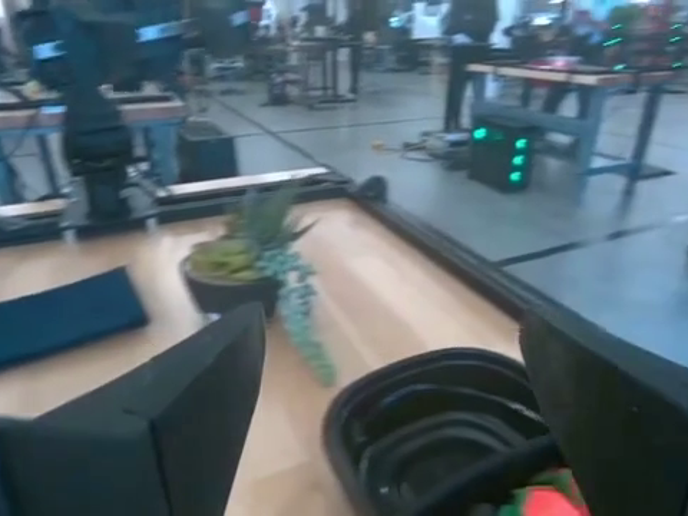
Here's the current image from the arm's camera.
Between point [506, 29] and point [575, 73], the one that lies farther from the camera is point [506, 29].
Of point [545, 165] and point [576, 268], the shallower in depth is point [576, 268].
Between point [293, 48] and point [588, 42], the lens is nearest to point [588, 42].
The camera sees point [681, 404] at a depth of 0.2 feet.
A string stretched from point [576, 268] to point [506, 29] would measure 6.3 feet.
